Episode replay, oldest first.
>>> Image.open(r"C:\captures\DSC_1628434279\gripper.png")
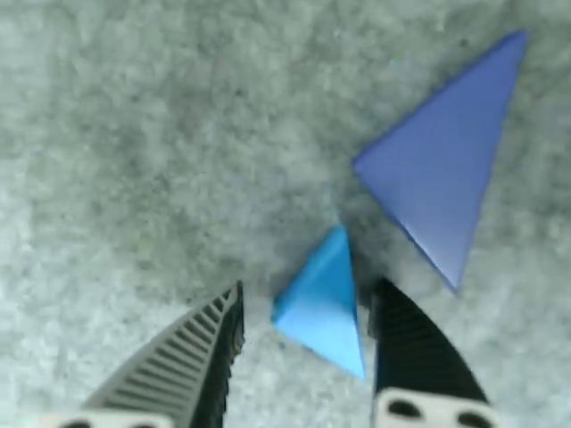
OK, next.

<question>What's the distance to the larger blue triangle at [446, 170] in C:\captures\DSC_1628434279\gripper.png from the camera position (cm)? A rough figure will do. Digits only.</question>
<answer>10</answer>
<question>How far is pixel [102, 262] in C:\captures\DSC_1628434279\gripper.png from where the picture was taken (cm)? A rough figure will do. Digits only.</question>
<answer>11</answer>
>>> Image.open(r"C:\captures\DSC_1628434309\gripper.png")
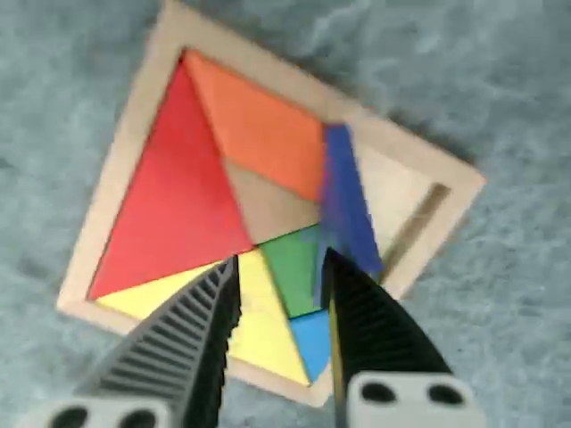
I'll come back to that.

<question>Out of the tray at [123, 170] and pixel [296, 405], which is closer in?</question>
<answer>tray at [123, 170]</answer>
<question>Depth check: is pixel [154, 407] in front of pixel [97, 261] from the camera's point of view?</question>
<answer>yes</answer>
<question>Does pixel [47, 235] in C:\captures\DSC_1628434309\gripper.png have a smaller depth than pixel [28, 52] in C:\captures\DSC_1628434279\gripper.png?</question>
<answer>no</answer>
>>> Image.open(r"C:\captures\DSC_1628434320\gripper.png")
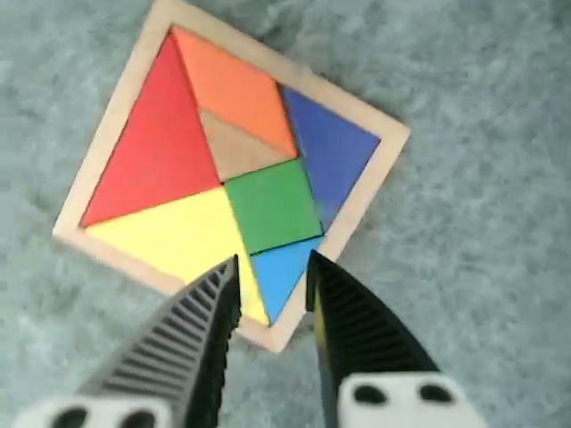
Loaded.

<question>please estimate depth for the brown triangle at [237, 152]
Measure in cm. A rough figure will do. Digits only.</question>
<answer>16</answer>
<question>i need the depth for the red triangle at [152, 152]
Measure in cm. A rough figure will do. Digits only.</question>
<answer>16</answer>
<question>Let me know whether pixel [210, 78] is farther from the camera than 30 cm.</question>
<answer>no</answer>
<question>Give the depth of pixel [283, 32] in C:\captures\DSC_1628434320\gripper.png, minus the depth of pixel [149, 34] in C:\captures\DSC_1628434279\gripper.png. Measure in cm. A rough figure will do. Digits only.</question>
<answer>7</answer>
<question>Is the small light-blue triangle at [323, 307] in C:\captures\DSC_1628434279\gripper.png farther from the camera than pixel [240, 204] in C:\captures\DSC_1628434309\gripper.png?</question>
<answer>no</answer>
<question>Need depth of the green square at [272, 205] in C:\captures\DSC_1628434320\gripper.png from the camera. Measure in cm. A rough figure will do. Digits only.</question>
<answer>17</answer>
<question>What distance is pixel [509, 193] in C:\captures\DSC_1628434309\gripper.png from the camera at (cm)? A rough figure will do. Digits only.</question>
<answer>14</answer>
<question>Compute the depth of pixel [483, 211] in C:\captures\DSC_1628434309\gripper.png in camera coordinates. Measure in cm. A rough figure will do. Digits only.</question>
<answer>14</answer>
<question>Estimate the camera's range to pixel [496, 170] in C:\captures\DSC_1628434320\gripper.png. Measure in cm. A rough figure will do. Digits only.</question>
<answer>17</answer>
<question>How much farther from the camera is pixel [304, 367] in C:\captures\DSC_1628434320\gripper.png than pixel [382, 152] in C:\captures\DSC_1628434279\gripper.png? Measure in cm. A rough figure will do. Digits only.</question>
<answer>10</answer>
